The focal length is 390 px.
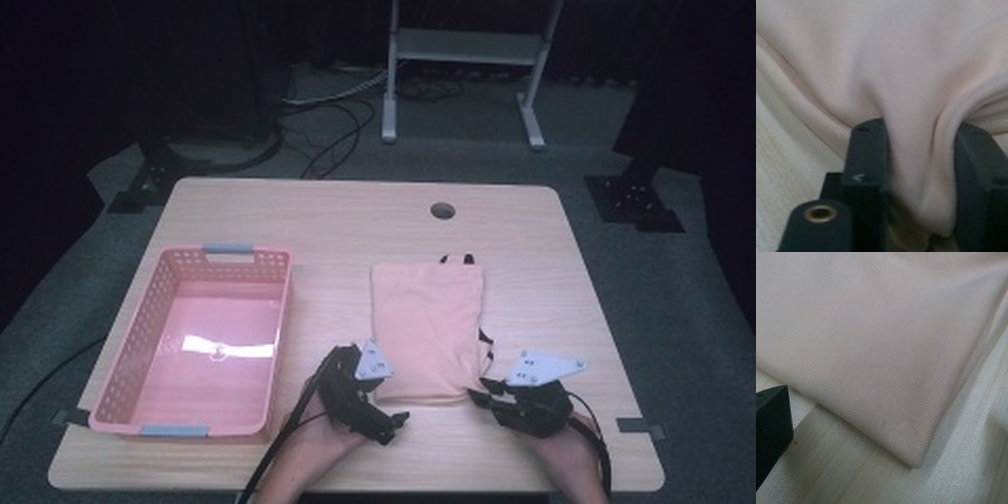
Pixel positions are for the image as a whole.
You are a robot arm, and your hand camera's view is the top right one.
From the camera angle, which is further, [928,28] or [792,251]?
[928,28]

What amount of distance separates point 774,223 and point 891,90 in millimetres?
48

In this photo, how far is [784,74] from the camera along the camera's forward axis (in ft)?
0.372

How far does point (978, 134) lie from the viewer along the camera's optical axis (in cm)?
8.7

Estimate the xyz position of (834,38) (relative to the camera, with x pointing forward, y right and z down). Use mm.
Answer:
(117, -14, -26)

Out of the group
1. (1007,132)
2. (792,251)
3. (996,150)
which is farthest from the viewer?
(1007,132)

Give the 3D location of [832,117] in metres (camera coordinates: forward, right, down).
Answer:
(0.101, -0.013, -0.002)

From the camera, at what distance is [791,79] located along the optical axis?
0.111m

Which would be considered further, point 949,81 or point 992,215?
point 949,81

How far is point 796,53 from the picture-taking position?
0.114 m

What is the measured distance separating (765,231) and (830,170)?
0.024m

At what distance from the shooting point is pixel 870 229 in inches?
2.69

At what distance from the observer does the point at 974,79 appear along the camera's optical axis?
9.8 cm

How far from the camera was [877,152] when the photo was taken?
0.080 meters

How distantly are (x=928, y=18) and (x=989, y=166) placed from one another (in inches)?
2.48

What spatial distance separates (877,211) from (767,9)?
88 millimetres

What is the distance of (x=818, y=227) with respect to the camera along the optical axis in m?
0.061
